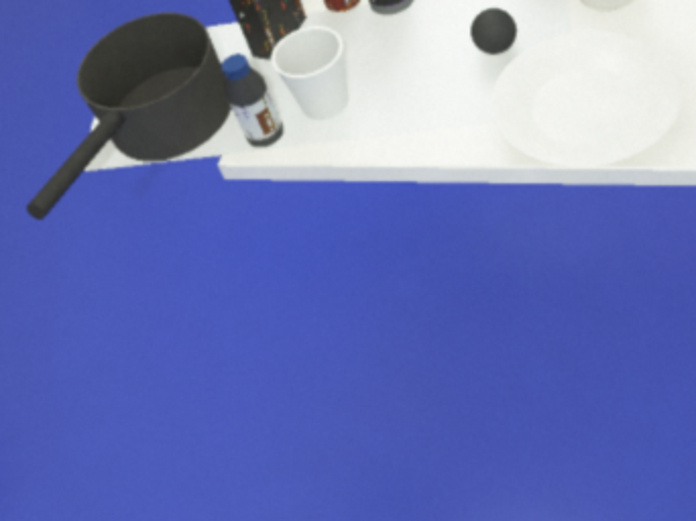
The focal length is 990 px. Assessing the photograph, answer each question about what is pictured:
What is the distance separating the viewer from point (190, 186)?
2.164 m

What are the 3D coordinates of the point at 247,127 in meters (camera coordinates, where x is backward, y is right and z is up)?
(-1.149, -0.119, 0.156)

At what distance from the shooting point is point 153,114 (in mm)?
1138

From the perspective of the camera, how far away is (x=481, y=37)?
114.0 centimetres

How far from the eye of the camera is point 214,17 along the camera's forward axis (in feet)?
8.205

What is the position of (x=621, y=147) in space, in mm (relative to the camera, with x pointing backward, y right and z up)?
(-1031, 289, 119)

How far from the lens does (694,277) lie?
1738 millimetres

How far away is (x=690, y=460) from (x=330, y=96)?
85.1 cm

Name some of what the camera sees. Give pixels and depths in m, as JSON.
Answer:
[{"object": "ball", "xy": [493, 31], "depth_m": 1.132}]

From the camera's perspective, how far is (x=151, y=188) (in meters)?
2.188

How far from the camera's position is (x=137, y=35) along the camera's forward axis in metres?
1.245

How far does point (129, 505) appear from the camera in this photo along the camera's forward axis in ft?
5.744
